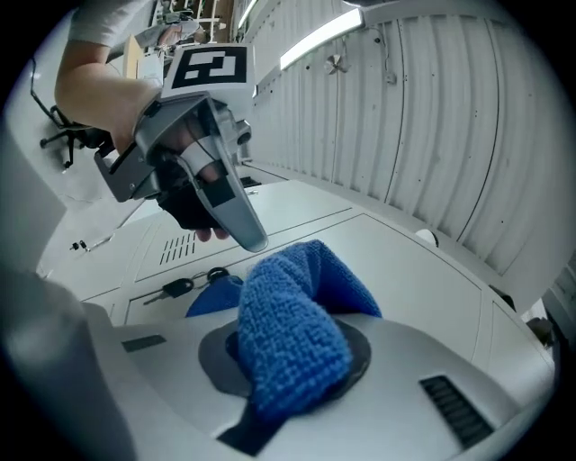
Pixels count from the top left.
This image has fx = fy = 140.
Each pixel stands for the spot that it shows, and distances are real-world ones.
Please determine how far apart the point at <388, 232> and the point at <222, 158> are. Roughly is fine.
about 26 cm

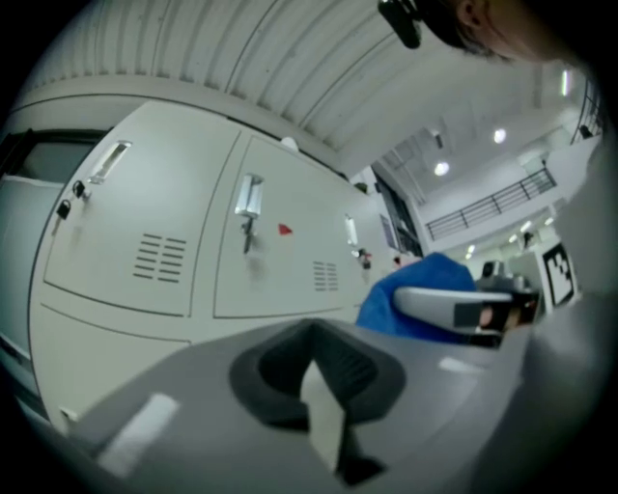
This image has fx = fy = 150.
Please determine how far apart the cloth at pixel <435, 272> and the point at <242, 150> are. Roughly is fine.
about 41 cm

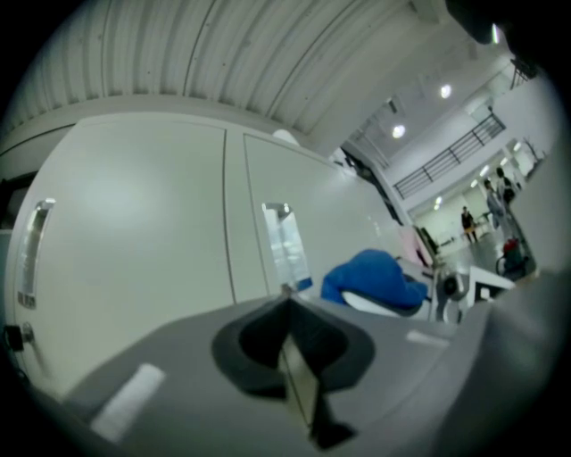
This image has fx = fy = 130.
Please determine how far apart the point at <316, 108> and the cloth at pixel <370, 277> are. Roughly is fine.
about 153 cm

